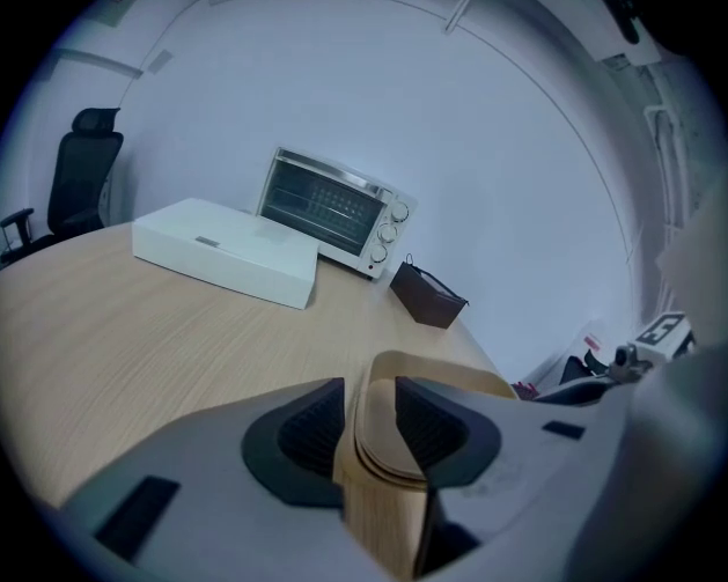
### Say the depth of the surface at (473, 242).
71.9 centimetres.

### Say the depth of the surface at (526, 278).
77.3 centimetres.

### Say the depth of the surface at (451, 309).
43.4 centimetres.

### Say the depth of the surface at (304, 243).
35.7 centimetres.

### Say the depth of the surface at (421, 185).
63.1 centimetres.

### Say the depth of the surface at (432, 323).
44.2 centimetres.

